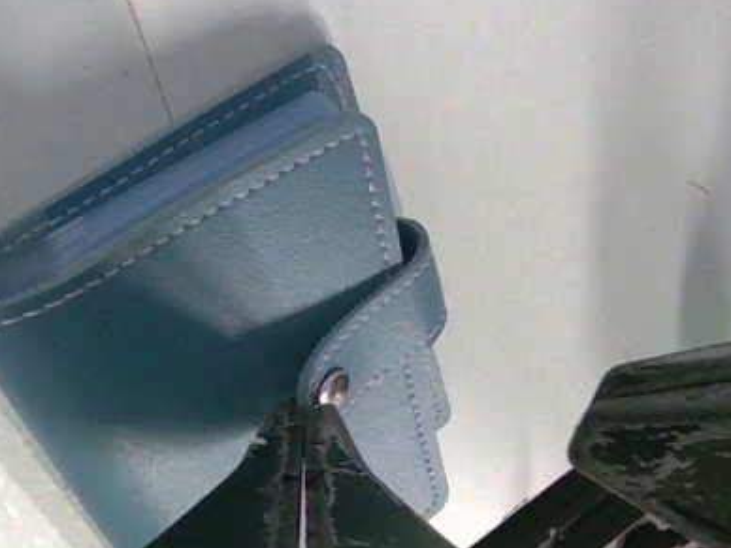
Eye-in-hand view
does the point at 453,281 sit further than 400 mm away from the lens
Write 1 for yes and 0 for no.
0

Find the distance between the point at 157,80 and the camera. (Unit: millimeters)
129 mm

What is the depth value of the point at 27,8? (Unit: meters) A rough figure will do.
0.11 m

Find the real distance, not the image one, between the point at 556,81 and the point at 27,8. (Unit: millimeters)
116 mm

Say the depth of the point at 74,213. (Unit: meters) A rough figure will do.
0.13 m

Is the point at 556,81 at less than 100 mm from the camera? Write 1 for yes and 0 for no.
0

